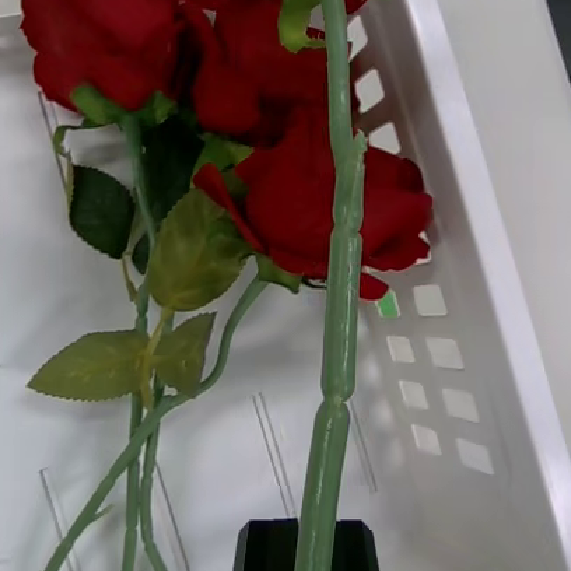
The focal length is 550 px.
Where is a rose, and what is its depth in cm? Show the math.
Pixel: (107, 27)
Opposite edges: (24, 30), (178, 35)
Size in pixels = √((178 − 24)² + (35 − 30)²) = 154 px
True size ≈ 6.3 cm
Distance from the camera = focal length × true size / size in pixels = 550 × 6.3 / 154 = 22.5 cm
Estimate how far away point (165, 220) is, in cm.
23.0
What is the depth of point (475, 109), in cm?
34.8
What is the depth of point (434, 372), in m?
0.263
